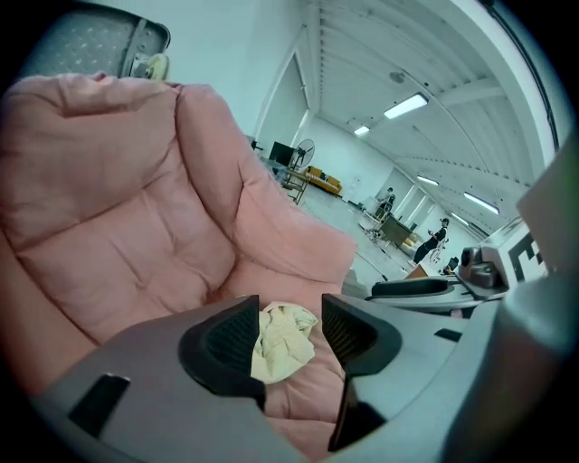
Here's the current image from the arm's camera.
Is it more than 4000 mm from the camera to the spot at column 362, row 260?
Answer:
No
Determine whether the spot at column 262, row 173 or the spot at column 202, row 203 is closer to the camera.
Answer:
spot at column 202, row 203
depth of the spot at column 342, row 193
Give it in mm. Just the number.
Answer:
5419
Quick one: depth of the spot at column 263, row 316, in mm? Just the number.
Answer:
295
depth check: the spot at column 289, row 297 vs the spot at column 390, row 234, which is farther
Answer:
spot at column 390, row 234
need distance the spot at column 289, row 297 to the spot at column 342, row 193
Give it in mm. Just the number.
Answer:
5756
